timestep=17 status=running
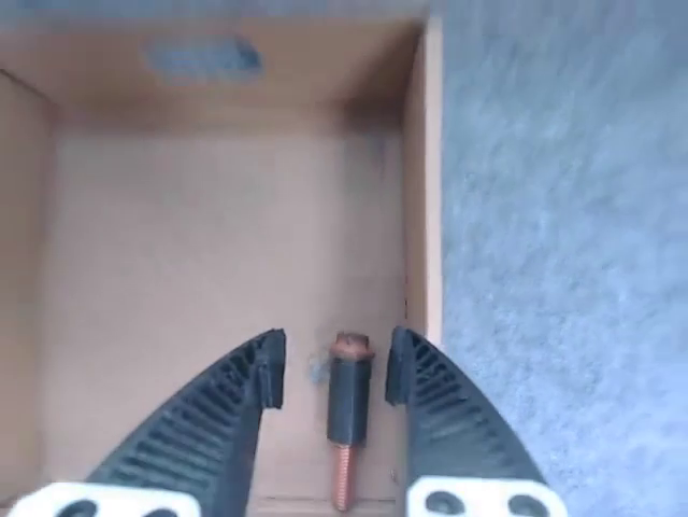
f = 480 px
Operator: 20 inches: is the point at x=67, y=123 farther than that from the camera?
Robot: No.
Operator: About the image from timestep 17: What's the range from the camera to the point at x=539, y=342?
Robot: 8.7 inches.
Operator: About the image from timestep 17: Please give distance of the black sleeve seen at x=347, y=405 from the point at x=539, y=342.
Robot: 3.6 inches.
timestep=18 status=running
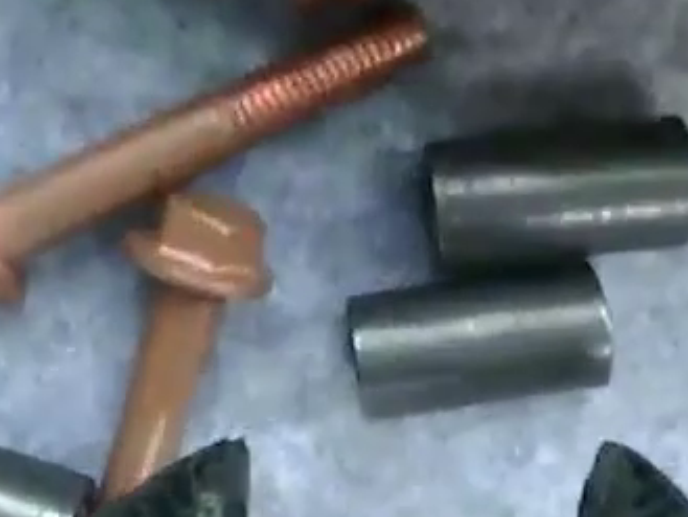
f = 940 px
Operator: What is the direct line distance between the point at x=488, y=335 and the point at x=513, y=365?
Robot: 0.2 inches.
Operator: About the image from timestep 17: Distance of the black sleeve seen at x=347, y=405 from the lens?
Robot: 8.3 inches.
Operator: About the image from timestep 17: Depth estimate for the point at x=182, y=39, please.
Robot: 7.2 inches.
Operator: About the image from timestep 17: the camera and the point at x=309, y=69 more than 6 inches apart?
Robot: Yes.
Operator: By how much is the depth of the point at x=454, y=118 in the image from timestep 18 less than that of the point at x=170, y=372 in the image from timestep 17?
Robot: 4.0 inches.
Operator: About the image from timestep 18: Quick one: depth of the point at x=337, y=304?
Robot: 5.4 inches.
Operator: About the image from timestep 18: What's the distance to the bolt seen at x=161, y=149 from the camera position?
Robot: 5.0 inches.
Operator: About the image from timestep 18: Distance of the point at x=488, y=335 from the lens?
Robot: 4.9 inches.
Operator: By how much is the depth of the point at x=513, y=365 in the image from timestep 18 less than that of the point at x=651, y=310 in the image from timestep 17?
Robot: 3.8 inches.
